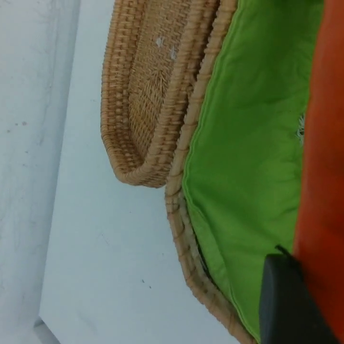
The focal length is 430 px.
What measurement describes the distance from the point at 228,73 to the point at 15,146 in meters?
0.394

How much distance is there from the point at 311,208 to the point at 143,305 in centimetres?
41.3

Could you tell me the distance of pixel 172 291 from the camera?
440 mm

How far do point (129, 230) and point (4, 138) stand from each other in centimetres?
19.3

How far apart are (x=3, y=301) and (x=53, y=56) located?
1.195 ft

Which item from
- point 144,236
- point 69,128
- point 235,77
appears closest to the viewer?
point 235,77

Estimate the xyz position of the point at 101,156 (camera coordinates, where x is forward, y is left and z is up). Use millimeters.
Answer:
(506, 83, 18)

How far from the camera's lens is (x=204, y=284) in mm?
226

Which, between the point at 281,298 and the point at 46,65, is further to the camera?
the point at 46,65

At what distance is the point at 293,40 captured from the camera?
0.744 feet

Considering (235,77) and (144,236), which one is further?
(144,236)

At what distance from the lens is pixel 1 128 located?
1.698 feet

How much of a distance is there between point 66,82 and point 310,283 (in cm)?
50.9

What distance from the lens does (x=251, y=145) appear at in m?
0.251

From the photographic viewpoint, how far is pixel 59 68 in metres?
0.537

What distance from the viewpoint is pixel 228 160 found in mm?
246

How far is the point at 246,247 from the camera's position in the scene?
0.794 ft

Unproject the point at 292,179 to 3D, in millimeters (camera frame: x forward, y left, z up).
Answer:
(262, -73, -4)

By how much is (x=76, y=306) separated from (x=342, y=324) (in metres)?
0.546

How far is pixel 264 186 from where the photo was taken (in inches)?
10.27

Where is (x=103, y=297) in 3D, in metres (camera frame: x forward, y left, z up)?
(0.542, 0.086, -0.158)

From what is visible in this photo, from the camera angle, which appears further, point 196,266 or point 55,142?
point 55,142

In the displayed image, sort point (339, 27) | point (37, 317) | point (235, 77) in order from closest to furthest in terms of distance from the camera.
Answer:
point (339, 27), point (235, 77), point (37, 317)
